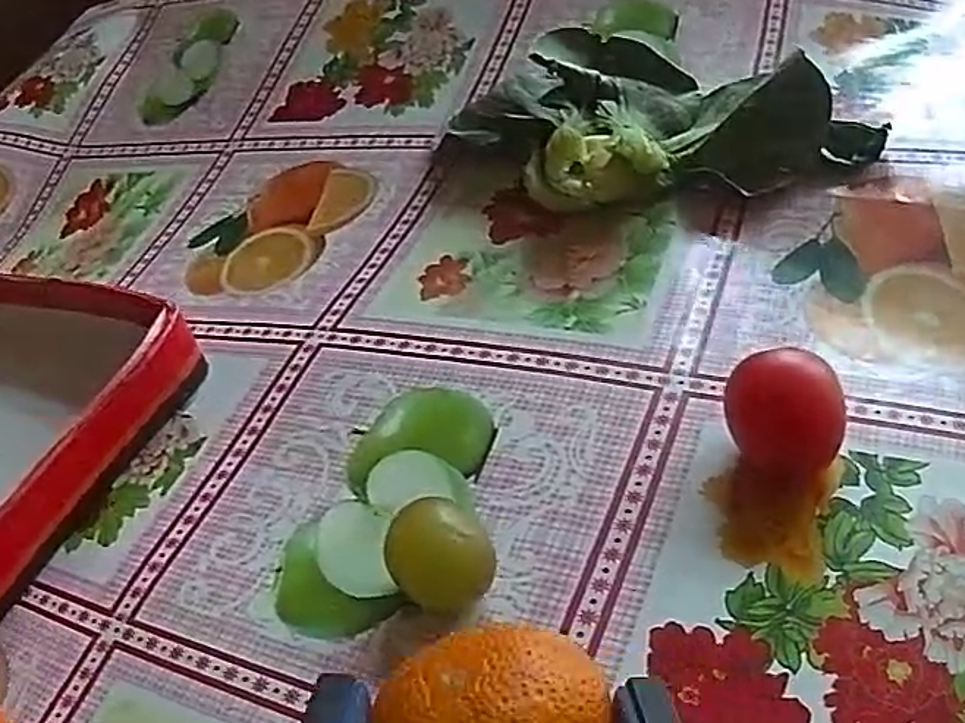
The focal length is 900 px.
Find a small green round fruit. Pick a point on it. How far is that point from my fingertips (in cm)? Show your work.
Where the fingertips would meet: at (491, 716), depth ≈ 12.9 cm
Small green round fruit: at (440, 553), depth ≈ 20.5 cm
Ahead = object depth - fingertip depth = 20.5 - 12.9 = 7.6 cm
Right of the fingertips ≈ -1.1 cm
Down from the fingertips ≈ -1.7 cm
Total distance = √(ahead² + right² + down²) = √(7.6² + (-1.1)² + (-1.7)²) = 7.9 cm
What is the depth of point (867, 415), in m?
0.231
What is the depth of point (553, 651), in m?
0.118
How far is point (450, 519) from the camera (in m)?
0.209
